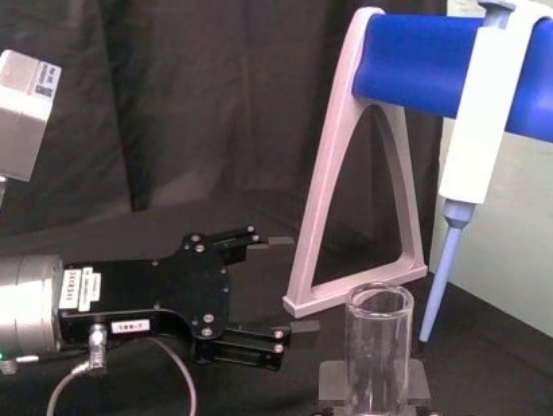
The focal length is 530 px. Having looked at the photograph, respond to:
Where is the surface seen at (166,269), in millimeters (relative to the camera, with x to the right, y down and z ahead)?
(-69, 39, 344)

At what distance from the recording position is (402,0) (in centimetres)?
76.7

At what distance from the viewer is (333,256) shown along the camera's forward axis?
62.0 cm

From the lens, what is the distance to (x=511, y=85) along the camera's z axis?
11.48 inches

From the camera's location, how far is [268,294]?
0.55 m

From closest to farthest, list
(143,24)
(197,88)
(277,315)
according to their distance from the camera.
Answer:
(277,315) < (143,24) < (197,88)

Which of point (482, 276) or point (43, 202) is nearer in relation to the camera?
point (43, 202)

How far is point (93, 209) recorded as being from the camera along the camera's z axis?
2.460 feet

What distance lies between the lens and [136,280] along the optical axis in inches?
13.16

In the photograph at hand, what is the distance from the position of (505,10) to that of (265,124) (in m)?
0.55

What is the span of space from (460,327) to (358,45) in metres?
0.27

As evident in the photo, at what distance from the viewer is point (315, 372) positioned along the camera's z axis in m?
0.43

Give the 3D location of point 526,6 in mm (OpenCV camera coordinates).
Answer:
(141, -114, 285)

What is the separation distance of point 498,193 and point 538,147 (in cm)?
10.7

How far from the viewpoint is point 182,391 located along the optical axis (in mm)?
413

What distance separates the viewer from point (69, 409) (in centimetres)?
40.0

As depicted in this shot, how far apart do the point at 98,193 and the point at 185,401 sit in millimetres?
417

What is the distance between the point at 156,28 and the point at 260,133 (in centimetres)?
21.0

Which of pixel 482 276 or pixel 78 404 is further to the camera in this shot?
pixel 482 276

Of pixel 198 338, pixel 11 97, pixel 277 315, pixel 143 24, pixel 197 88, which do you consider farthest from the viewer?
pixel 197 88

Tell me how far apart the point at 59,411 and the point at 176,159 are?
0.44 m

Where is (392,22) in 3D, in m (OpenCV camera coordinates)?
(0.092, -0.147, 0.411)

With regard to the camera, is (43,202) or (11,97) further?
(43,202)
